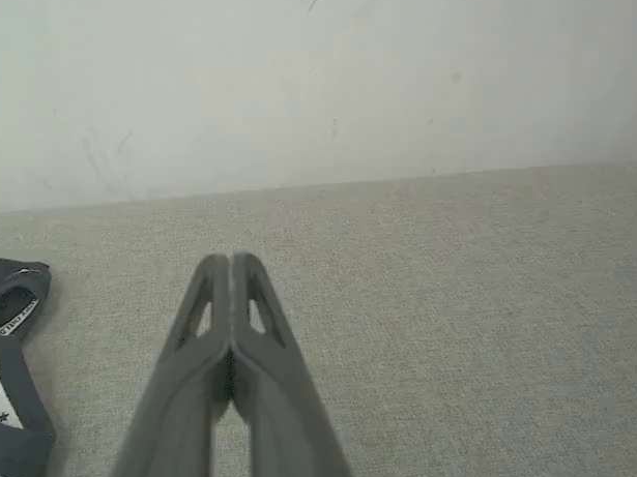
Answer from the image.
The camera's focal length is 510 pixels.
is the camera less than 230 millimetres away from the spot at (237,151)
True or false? False
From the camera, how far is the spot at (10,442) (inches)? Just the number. 8
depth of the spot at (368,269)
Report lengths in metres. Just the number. 0.33
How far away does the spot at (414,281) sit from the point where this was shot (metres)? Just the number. 0.32
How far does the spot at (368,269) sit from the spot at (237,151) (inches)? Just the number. 10
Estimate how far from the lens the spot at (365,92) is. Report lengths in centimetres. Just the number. 53
